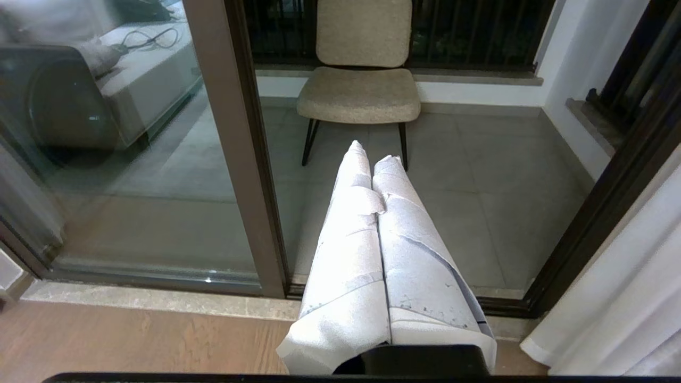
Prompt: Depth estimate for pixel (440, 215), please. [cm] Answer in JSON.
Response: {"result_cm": 166.3}

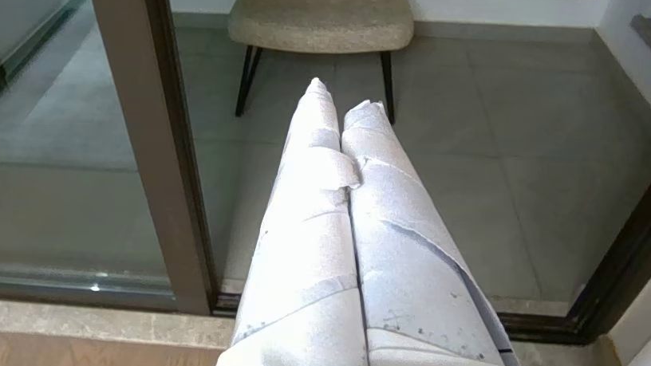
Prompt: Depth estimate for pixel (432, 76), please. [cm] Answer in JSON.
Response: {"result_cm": 207.7}

